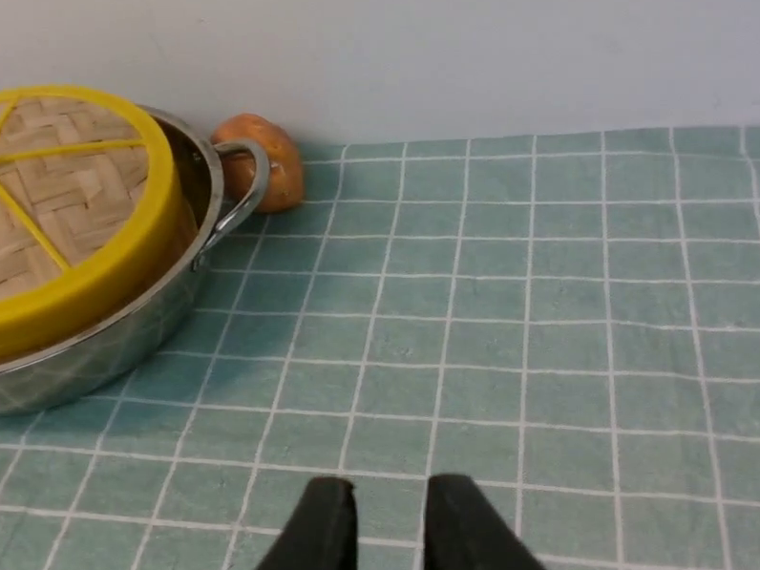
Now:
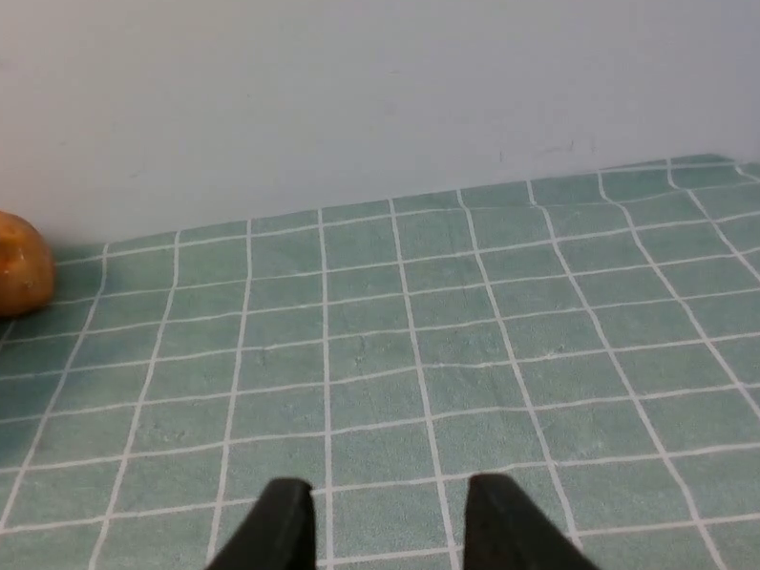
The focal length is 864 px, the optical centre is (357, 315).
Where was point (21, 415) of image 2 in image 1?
[282, 310]
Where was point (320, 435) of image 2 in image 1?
[518, 372]
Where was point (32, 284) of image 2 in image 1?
[289, 192]
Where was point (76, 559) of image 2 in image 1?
[331, 445]
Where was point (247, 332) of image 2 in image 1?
[461, 259]
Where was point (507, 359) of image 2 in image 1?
[689, 325]
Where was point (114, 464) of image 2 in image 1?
[354, 368]
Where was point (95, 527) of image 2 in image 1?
[343, 421]
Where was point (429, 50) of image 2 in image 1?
[667, 1]
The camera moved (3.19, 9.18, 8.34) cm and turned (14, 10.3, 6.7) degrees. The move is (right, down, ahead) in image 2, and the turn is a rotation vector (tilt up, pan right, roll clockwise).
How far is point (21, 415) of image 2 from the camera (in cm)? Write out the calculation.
In image 1: (282, 310)
Lens distortion: small
With the camera's turn undone = (282, 310) rotated by (-14, -10.3, -6.7) degrees = (129, 548)
Shift in y = 548 - 415 = 133 px
Pixels from centre = 548 - 315 = 233 px
Depth = (focal length * move down - pixels from centre * move ahead) / shift = (864 * 9.18 - 233 * 8.34) / 133 = (7931.52 - 1943.22) / 133 = 5988.3 / 133 = 45.0 cm
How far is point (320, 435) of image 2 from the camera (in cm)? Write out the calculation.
In image 1: (518, 372)
Lens distortion: small
With the camera's turn undone = (518, 372) rotated by (-14, -10.3, -6.7) degrees = (382, 578)
Shift in y = 578 - 435 = 143 px
Pixels from centre = 578 - 315 = 263 px
Depth = (focal length * move down - pixels from centre * move ahead) / shift = (864 * 9.18 - 263 * 8.34) / 143 = (7931.52 - 2193.42) / 143 = 5738.1 / 143 = 40.1 cm
